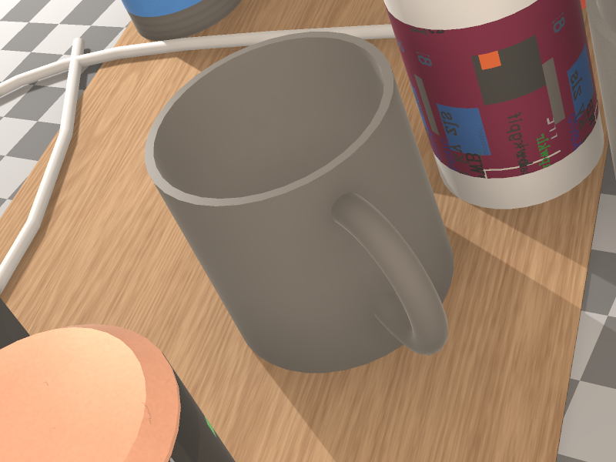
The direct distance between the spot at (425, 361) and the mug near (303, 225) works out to sixty-seven millimetres.
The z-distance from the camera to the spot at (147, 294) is three hundred ninety-five millimetres.
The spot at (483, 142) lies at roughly three hundred forty-five millimetres from the camera.
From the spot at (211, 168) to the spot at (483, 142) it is ninety-two millimetres.
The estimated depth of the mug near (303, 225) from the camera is two hundred ninety-four millimetres.
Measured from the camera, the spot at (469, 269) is three hundred fifty millimetres away.
